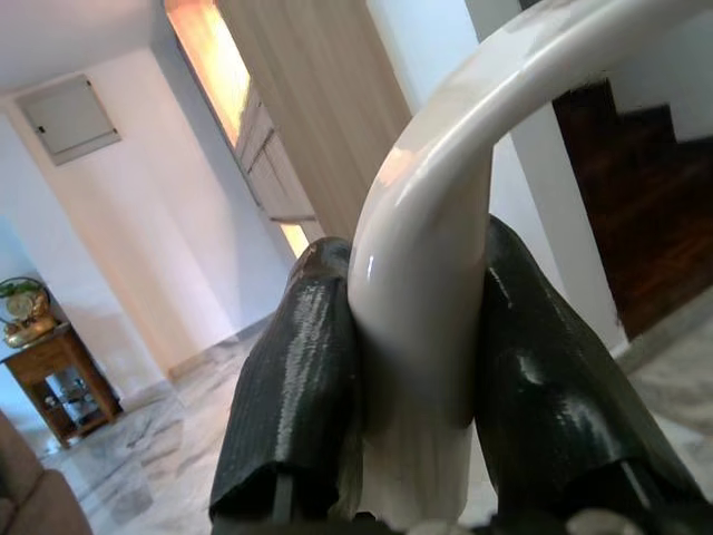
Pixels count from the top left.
1. Give me the depth of point (446, 431). Report lengths in centimetres. A rough figure will do. Digits only.
8
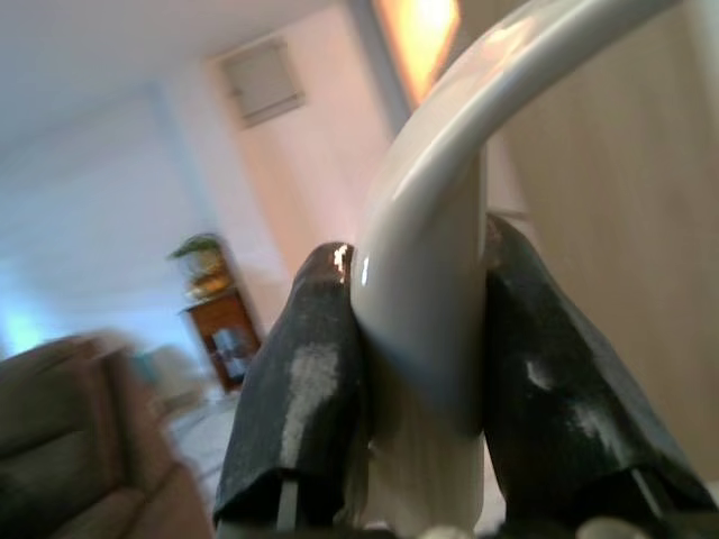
2. Give me the depth of point (463, 468). Report lengths in centimetres. A rough figure will do. Digits only.
8
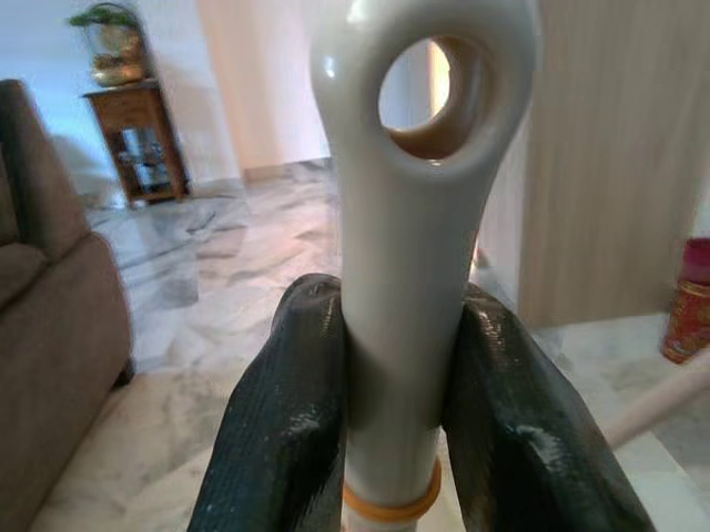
3. Give me the depth of point (379, 481). Report lengths in centimetres. A rough figure will do. Digits only.
9
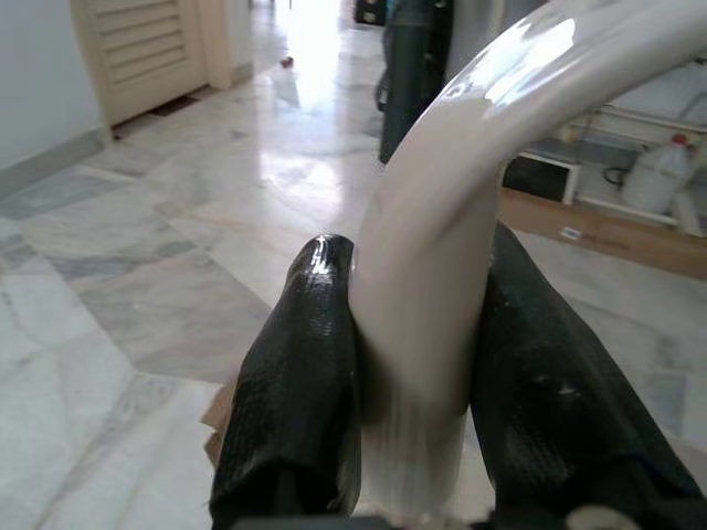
4. Give me the depth of point (29, 405). Report lengths in centimetres. A rough figure will do. Digits only.
80
